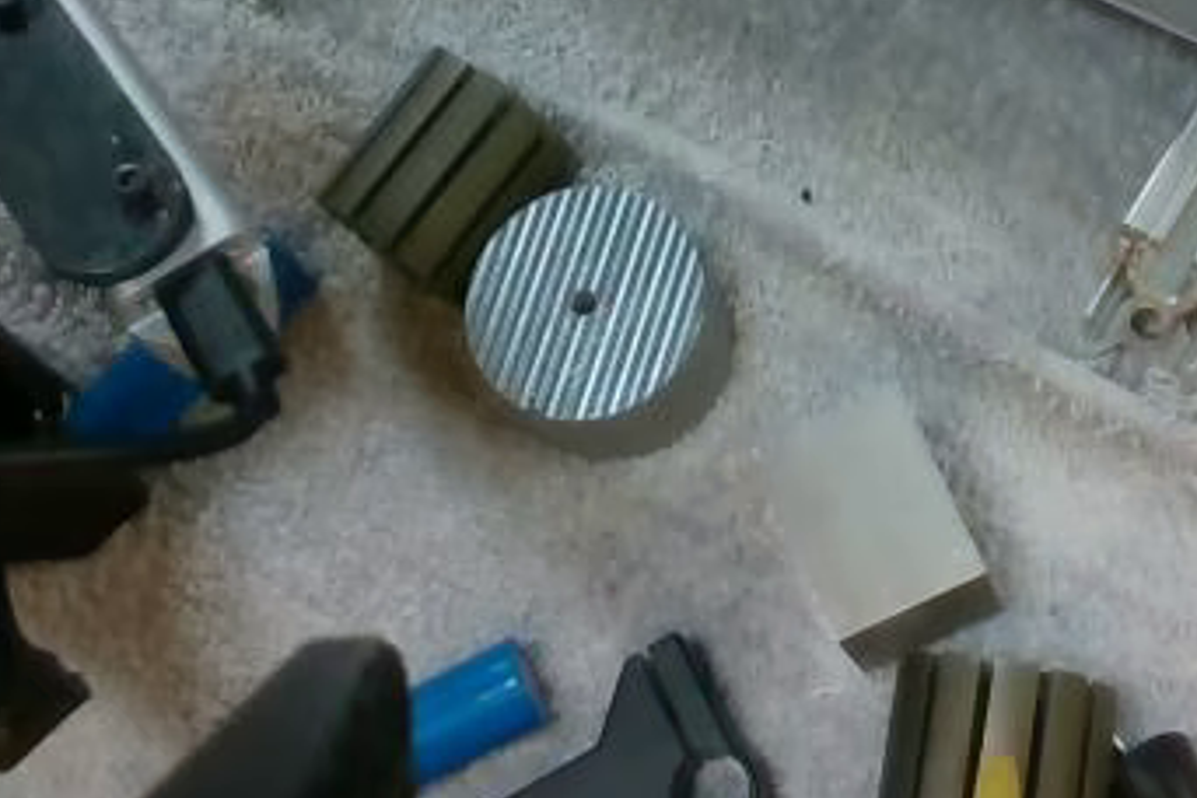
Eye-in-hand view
Query: How wide is the pale block near column 869, row 519, so I know how far to open the claw? Use a full sentence.
Result: From the image, the width of the pale block near column 869, row 519 is estimated at 1.2 inches.
Query: Okay, and how long is the pale block near column 869, row 519? Use a full sentence.
Result: Based on the photo, the length of the pale block near column 869, row 519 is estimated at 1.8 inches.
Query: Checking: how far is the ribbed disc from my camera right now? Use a full sentence.
Result: The ribbed disc lies at roughly 16.4 inches from the camera.
Query: The ribbed block near column 453, row 173 — depth? Use a full sentence.
Result: The ribbed block near column 453, row 173 has a depth from the camera of 16.9 inches.
